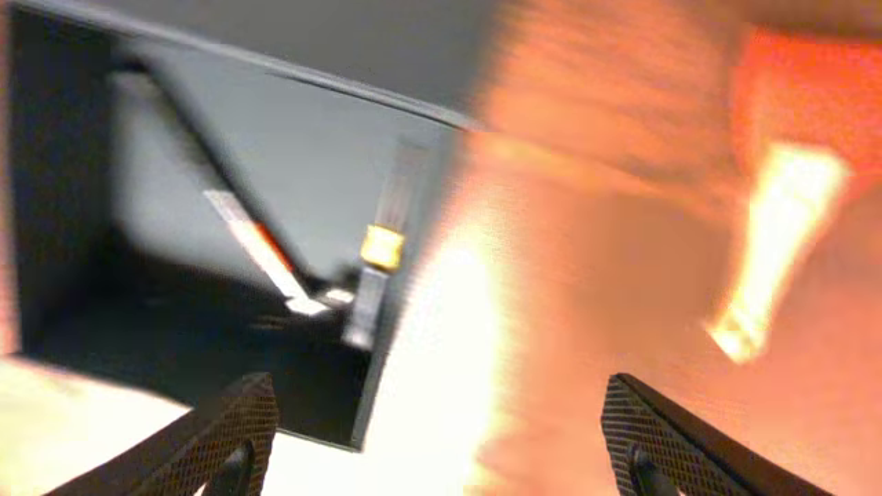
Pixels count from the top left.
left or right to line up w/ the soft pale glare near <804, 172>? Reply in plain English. Pretty sure it's right.
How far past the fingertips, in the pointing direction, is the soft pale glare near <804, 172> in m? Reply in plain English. About 0.171 m, forward only.
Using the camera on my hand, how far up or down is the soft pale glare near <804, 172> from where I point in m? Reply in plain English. 0.006 m up in the wrist view.
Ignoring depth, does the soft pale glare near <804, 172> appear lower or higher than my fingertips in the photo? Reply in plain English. The soft pale glare near <804, 172> is higher in the photo.
